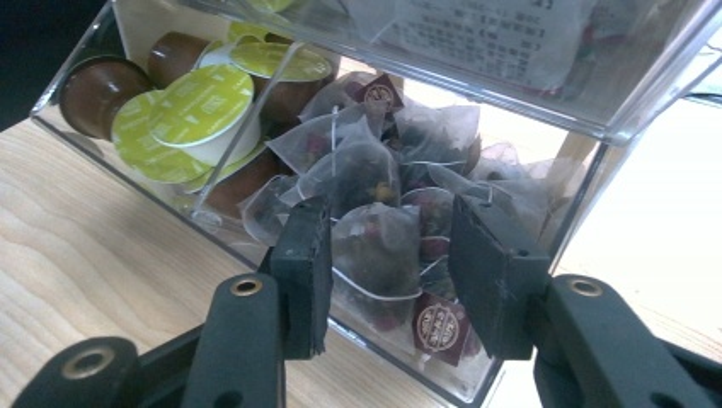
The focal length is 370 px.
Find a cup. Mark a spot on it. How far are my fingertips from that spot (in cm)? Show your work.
Where the fingertips would meet: at (389, 225), depth: about 11.2 cm
Cup: at (106, 80), depth: about 20.5 cm
Forward = object depth - fingertip depth = 20.5 - 11.2 = 9.3 cm
Right of the fingertips: about -15.1 cm
Down from the fingertips: about -7.5 cm
Total distance = sqrt(forward^2 + right^2 + down^2) = sqrt(9.3^2 + (-15.1)^2 + (-7.5)^2) = 19.3 cm
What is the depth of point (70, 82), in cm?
20.2
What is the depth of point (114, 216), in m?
0.25
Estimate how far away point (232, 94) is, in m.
0.17
